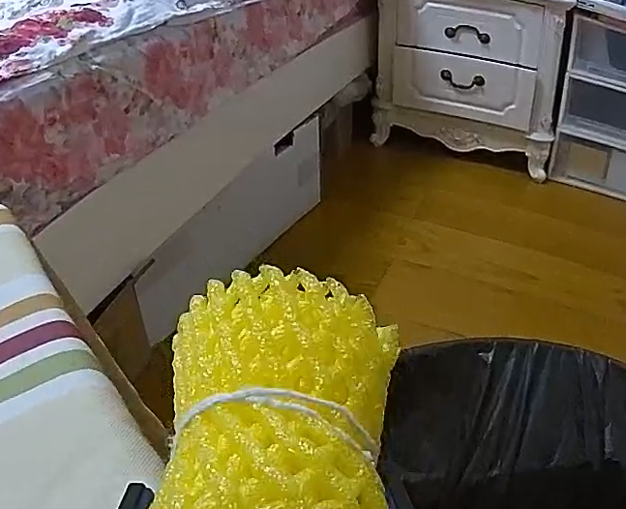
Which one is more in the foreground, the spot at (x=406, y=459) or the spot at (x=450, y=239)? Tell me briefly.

The spot at (x=406, y=459) is the nearer one.

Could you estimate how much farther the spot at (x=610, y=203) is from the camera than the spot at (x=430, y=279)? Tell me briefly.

Approximately 0.3 m.

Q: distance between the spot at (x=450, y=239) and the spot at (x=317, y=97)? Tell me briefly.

Roughly 0.5 m.

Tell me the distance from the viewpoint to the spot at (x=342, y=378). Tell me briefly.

It's 0.1 m away.

